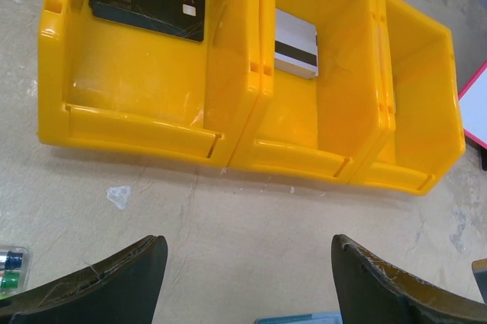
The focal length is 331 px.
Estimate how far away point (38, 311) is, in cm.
6.5
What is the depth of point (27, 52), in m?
0.218
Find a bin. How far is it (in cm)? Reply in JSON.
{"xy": [142, 131], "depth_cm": 20.9}
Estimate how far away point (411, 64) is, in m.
0.381
